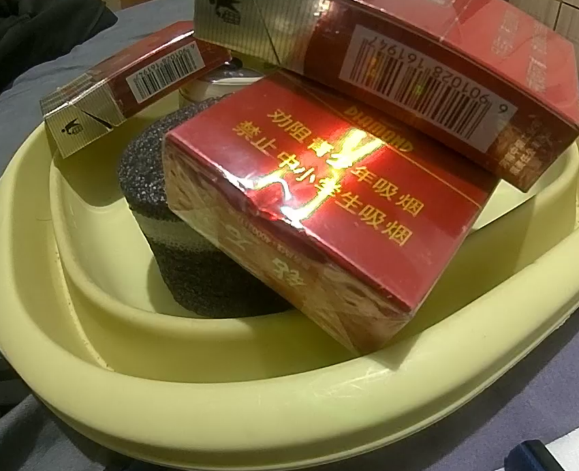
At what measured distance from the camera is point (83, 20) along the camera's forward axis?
50.8 centimetres

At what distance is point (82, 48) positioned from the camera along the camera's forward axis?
1.616 ft

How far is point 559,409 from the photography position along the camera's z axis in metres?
0.120

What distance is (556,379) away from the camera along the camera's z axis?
0.425ft

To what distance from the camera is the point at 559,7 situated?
1.420m

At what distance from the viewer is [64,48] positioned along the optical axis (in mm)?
508

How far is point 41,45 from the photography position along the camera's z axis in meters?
0.487

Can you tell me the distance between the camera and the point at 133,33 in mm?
487

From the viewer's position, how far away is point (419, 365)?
8.3cm
